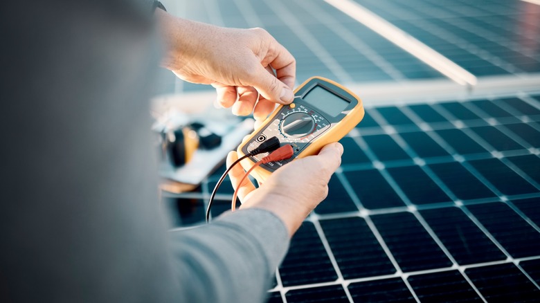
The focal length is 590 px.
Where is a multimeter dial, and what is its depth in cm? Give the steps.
Pixel: (297, 125)
Endpoints: (280, 127), (314, 122)
Apparent span = √((314 - 280)² + (127 - 122)²) = 34 px
Actual span ≈ 3.7 cm
Distance from the camera = focal length · actual span / apparent span = 590 · 3.7 / 34 = 64.2 cm
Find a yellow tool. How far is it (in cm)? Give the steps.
Pixel: (305, 124)
Endpoints: (240, 162), (352, 93)
Apparent span = √((352 - 240)² + (162 - 93)²) = 132 px
Actual span ≈ 14.2 cm
Distance from the camera = focal length · actual span / apparent span = 590 · 14.2 / 132 = 63.5 cm
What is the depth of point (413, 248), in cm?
61.2
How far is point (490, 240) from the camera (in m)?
0.617
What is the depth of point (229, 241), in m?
0.418
